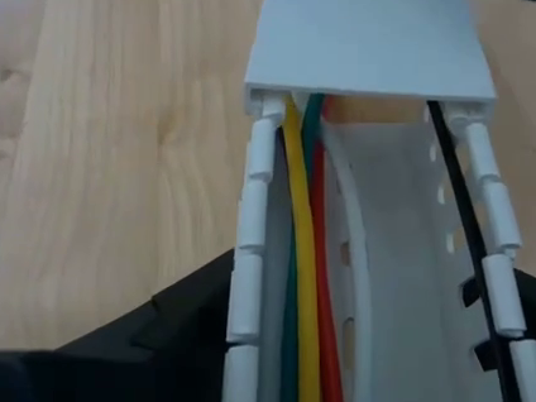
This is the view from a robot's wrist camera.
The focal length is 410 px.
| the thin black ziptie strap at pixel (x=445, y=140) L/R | right |
